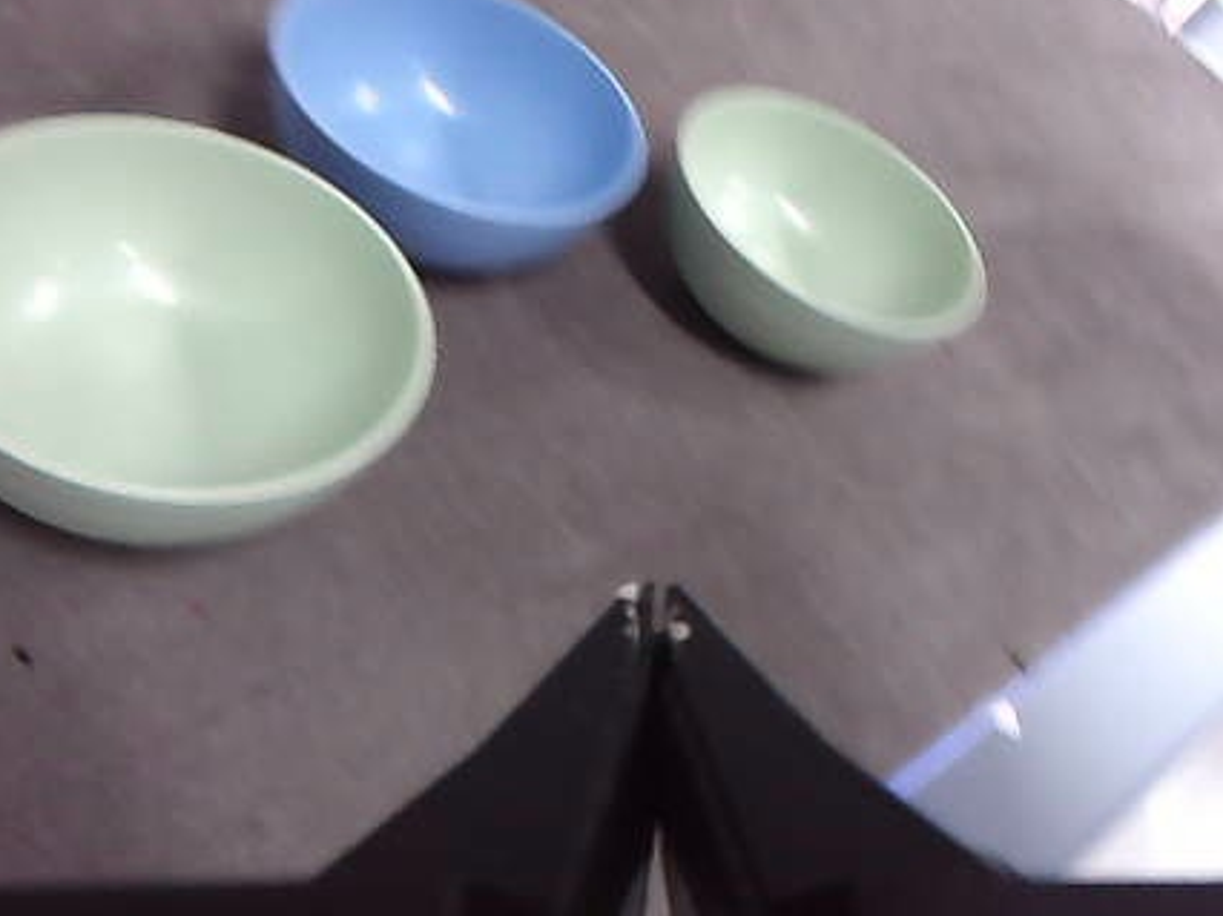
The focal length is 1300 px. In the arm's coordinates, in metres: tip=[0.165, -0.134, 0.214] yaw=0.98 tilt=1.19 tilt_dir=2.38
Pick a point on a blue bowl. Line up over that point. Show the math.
Blue bowl: pixel (443, 101)
Going straight down, the gripper lands: below the image
Offset right in the image ≈ -0.008 m
Offset up in the image ≈ 0.375 m
Image right, in the arm's axes = (cos(yaw), sin(yaw)) = (cos(0.98), sin(0.98)) = (0.557, 0.830)
Image up, in the arm's axes = (-sin(yaw), cos(yaw)) = (-0.830, 0.557)
Move = offset right × image right + offset up × image up = -0.008 × (0.557, 0.830) + 0.375 × (-0.830, 0.557) = (-0.316, 0.202) m
Goal = tip + move = (0.165, -0.134) + (-0.316, 0.202) = (-0.151, 0.068) m
Length of the move = √((-0.316)² + 0.202²) = 0.375 m
Lined up to begin with (within 0.02 m)? 0.375 ≥ 0.02, so no
